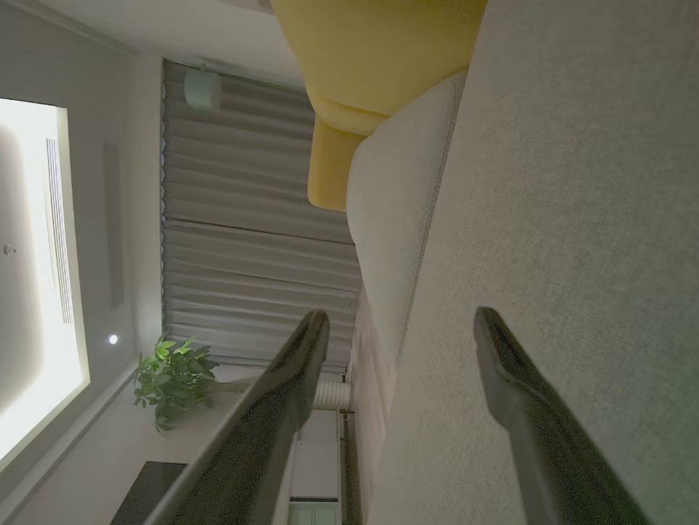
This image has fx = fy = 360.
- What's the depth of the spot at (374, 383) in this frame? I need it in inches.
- 96.0 in
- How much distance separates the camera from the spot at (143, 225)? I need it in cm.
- 368.6 cm
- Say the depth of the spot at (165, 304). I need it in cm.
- 396.8 cm
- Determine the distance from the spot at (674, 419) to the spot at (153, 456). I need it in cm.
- 355.0 cm
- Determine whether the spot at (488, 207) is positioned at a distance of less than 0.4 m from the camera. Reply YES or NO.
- YES
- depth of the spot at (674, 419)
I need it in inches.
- 3.9 in
